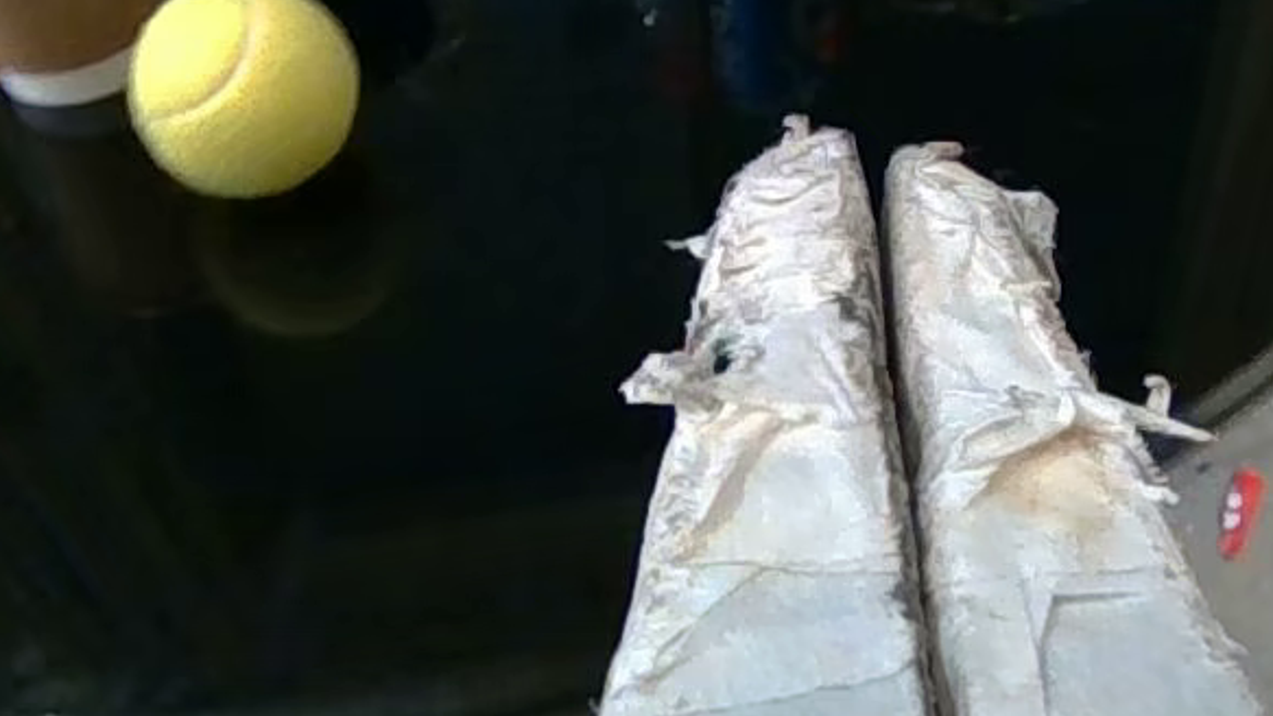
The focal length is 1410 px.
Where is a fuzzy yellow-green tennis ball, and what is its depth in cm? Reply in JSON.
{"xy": [245, 55], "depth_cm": 40.2}
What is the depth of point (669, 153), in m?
0.452
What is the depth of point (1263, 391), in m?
0.387
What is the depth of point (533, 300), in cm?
41.0
